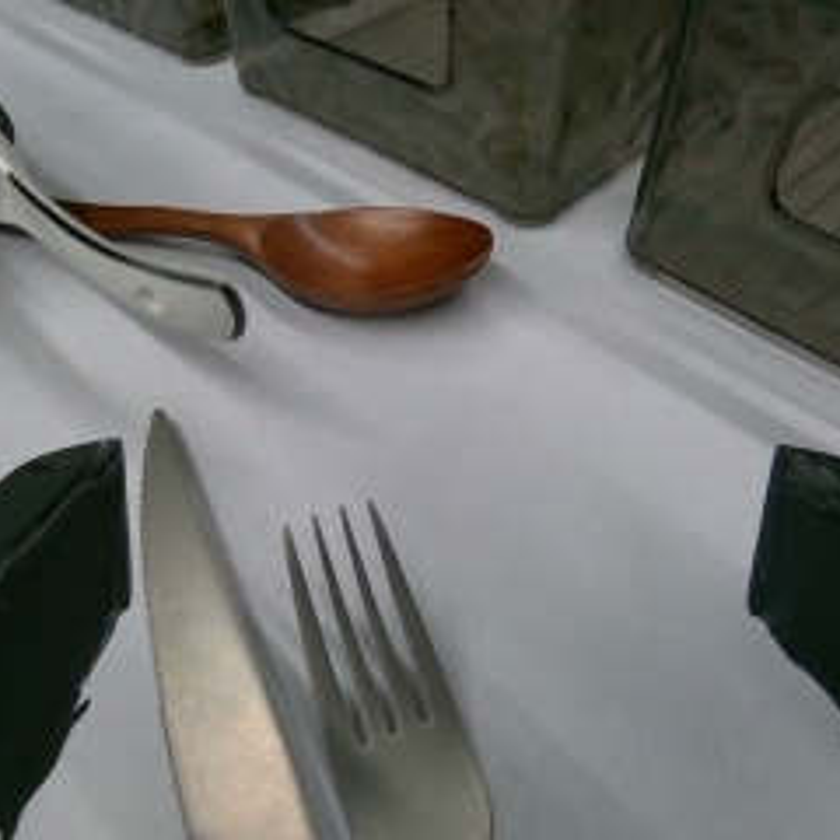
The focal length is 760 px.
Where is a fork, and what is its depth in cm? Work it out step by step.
Pixel: (404, 761)
Edge pixels: (317, 705), (440, 664)
Span in pixels = √((440 - 317)² + (705 - 664)²) = 130 px
Actual span ≈ 2.3 cm
Depth = focal length × actual span / span in pixels = 760 × 2.3 / 130 = 13.4 cm
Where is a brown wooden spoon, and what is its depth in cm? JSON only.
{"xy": [365, 260], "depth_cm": 20.1}
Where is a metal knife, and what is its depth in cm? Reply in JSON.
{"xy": [243, 796], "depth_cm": 12.7}
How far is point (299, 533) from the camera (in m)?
0.16
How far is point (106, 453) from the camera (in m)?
0.09
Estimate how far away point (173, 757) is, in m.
0.13
